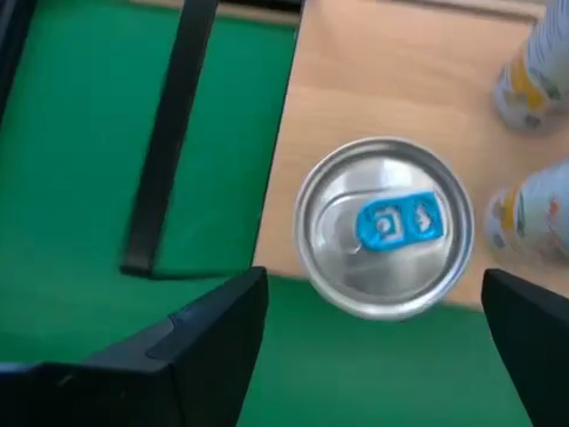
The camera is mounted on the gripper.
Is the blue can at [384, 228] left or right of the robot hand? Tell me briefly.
Confirmed: right.
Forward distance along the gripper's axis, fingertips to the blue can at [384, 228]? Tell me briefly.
Still 8.9 centimeters.
